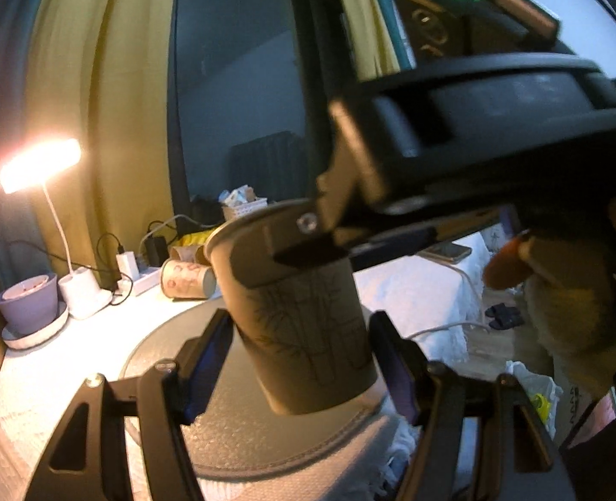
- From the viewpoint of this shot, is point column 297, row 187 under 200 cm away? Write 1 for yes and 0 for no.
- 1
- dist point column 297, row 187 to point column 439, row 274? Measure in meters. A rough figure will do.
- roughly 0.86 m
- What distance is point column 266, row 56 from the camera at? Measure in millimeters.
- It's roughly 880 mm from the lens.
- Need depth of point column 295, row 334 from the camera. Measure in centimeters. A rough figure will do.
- Around 9 cm.
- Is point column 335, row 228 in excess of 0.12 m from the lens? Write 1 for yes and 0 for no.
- 0
